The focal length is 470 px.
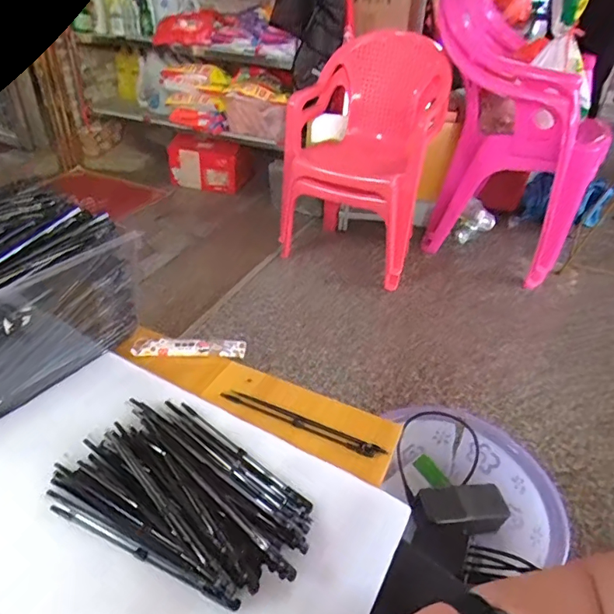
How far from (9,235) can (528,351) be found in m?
1.31

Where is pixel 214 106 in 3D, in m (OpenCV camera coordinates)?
(-0.400, -0.872, 2.044)

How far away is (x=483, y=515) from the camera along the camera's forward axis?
0.66 metres

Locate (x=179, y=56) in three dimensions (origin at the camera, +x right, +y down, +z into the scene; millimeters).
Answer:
(-637, -1249, 2347)

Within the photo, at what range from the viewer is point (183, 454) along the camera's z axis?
41.8 cm

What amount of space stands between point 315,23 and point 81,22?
48.98 inches

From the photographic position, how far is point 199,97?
206.1cm

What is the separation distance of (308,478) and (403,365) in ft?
3.10

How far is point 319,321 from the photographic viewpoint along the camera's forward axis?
1.47 meters

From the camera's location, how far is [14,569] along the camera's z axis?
351mm

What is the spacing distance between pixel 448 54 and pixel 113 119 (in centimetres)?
169.5

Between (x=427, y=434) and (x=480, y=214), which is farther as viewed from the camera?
(x=480, y=214)

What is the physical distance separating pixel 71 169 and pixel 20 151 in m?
0.25

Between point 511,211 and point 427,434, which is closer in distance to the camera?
point 427,434

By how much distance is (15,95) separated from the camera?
88.26 inches

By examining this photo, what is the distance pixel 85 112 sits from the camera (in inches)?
96.25

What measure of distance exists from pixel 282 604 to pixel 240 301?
126.3cm

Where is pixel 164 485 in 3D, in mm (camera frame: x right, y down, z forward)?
(-119, 149, 392)

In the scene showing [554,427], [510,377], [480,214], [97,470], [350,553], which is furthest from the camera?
[480,214]

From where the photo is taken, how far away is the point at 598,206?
1994 millimetres

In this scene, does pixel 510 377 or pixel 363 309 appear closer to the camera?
pixel 510 377

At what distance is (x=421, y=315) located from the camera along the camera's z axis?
60.72 inches

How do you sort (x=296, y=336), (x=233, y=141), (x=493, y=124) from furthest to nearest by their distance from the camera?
(x=233, y=141)
(x=493, y=124)
(x=296, y=336)
